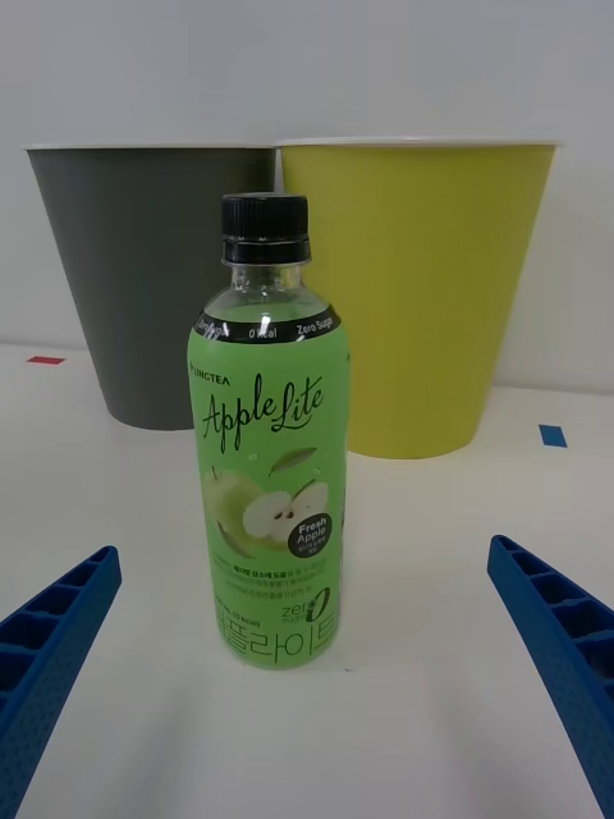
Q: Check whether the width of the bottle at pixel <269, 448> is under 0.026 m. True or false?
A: False
